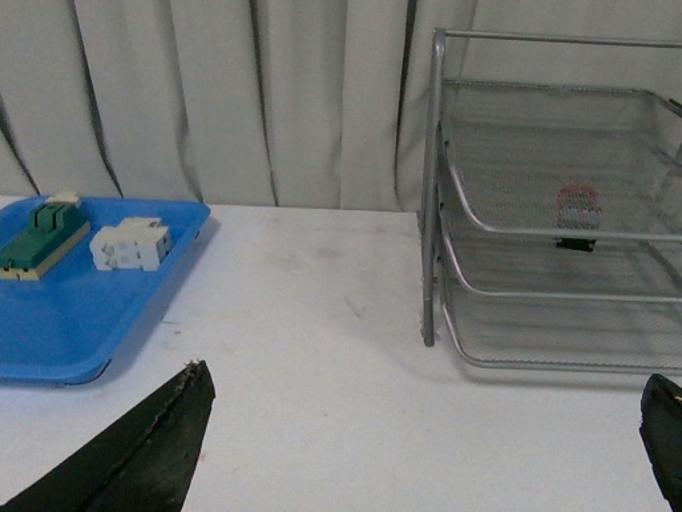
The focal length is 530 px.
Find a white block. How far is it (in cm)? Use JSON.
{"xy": [129, 246], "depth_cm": 58.4}
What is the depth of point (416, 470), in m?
0.38
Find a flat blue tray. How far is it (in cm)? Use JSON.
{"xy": [67, 317], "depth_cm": 52.5}
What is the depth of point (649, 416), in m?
0.10
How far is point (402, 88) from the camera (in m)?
0.65
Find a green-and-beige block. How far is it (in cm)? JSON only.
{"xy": [39, 241], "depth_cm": 59.1}
